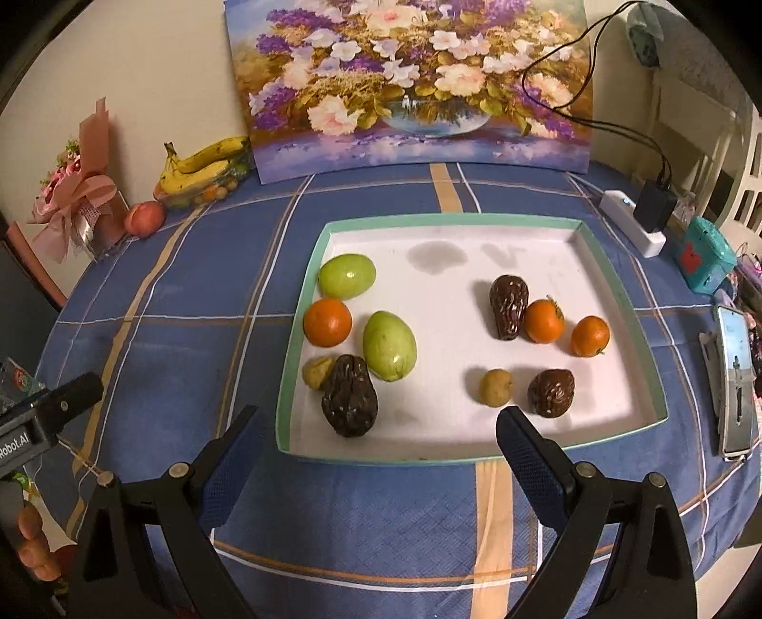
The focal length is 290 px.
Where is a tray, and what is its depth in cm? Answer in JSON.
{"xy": [437, 265], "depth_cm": 27.5}
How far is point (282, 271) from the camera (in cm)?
30.1
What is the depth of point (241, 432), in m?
0.087
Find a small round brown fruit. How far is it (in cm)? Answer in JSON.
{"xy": [496, 385], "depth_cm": 18.0}
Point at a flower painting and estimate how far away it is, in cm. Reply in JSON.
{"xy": [342, 84], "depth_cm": 32.6}
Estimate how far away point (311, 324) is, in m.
0.220
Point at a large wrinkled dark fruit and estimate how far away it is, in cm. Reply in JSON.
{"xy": [350, 400], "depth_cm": 18.0}
